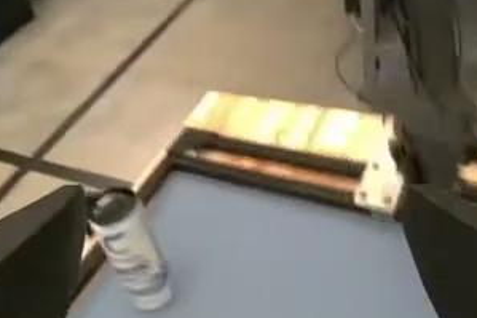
Is the breadth of the slim silver canned beverage near <120, 227> smaller than 8cm? True or false?
Answer: true
The slim silver canned beverage near <120, 227> — depth? Tell me briefly.
Answer: Roughly 52.2cm from the viewpoint.
